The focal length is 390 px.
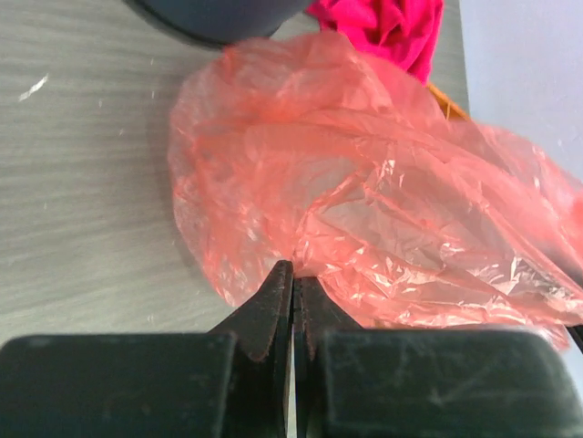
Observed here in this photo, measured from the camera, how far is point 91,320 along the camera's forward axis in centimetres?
28.8

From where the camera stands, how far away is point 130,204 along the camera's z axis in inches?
12.17

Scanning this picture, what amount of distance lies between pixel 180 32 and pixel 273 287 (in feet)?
0.996

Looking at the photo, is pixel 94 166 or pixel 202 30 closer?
pixel 94 166

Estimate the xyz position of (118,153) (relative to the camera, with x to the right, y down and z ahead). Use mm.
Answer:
(-133, -50, 305)

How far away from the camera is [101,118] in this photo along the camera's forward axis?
297 mm

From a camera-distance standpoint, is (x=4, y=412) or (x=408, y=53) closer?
(x=4, y=412)

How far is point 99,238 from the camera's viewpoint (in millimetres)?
294

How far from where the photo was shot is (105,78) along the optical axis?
299 mm

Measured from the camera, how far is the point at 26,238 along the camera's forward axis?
0.263 m

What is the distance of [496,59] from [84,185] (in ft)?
2.292

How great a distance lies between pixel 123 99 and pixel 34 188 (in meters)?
0.094

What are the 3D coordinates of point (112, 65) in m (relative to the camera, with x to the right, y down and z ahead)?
(-0.138, -0.118, 0.304)

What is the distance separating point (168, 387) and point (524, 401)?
0.028m

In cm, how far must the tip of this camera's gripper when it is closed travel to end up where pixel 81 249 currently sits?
20.4

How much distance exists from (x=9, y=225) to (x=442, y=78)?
632 mm

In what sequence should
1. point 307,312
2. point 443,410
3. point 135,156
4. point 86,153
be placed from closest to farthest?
1. point 443,410
2. point 307,312
3. point 86,153
4. point 135,156

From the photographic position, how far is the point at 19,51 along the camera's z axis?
0.264 m

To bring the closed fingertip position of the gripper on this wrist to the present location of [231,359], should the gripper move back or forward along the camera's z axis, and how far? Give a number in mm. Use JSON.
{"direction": "back", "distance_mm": 113}

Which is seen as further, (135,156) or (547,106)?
(547,106)

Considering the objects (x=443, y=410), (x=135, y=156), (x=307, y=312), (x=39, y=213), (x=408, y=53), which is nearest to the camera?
(x=443, y=410)

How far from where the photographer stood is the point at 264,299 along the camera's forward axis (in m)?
0.103

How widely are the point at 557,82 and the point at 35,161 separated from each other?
28.65 inches

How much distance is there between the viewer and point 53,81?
0.277 metres

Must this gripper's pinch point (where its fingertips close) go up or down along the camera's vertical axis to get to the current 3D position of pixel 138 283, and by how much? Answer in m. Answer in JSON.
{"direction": "down", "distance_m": 0.032}

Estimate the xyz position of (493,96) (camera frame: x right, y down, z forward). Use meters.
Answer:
(0.363, -0.220, 0.698)

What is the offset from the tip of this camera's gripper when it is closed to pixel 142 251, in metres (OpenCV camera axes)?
(-0.118, 0.007, 0.165)
